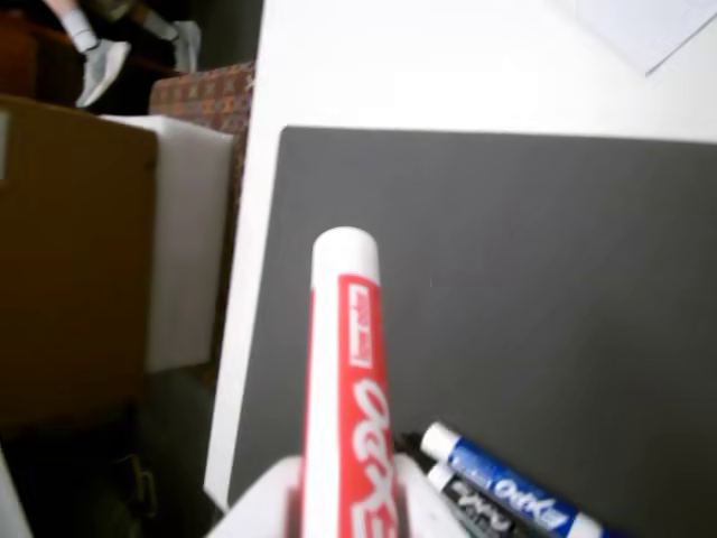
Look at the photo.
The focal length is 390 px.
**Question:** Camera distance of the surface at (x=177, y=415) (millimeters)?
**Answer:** 2235 mm

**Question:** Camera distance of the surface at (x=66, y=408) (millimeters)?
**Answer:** 668 mm

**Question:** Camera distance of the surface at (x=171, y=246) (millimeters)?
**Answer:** 830 mm

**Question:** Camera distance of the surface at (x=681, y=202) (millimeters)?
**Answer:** 163 mm

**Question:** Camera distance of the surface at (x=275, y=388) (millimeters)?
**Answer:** 362 mm

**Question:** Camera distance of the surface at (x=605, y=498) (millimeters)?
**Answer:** 187 mm

